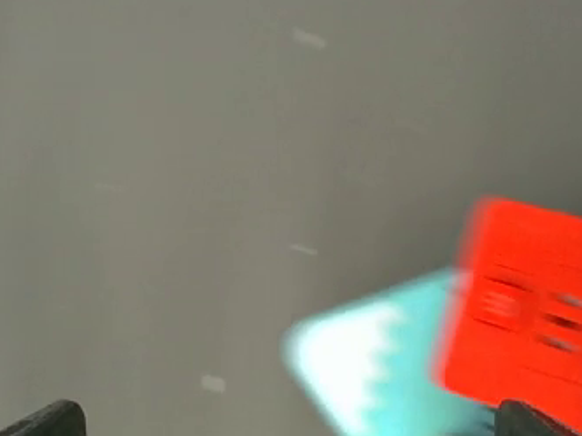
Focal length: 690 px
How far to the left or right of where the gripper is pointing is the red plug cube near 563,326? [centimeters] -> Right by 7.7 cm
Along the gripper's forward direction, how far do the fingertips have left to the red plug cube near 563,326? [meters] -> 0.042 m
